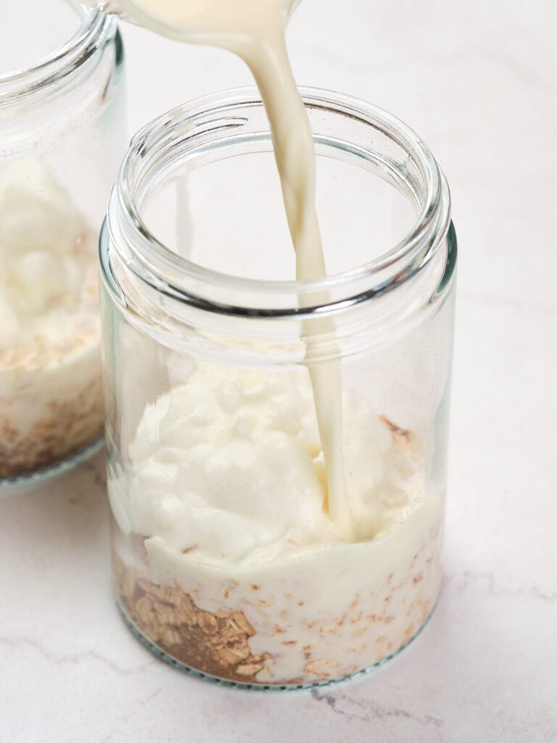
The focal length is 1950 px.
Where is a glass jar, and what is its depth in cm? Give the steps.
Position in the image: (252, 392)
Opposite edges: (256, 93), (274, 686)
Apparent span = √((274 − 256)² + (686 − 93)²) = 593 px
Actual span ≈ 14.6 cm
Distance from the camera = focal length × actual span ÷ apparent span = 1950 × 14.6 ÷ 593 = 48.0 cm
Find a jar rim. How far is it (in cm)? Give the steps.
Position in the image: (270, 291)
Opposite edges: (103, 228), (447, 217)
Apparent span = √((447 − 103)² + (228 − 217)²) = 344 px
Actual span ≈ 8.0 cm
Distance from the camera = focal length × actual span ÷ apparent span = 1950 × 8.0 ÷ 344 = 45.3 cm
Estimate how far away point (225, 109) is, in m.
0.496
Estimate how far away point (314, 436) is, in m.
0.490
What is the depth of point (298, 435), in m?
0.490
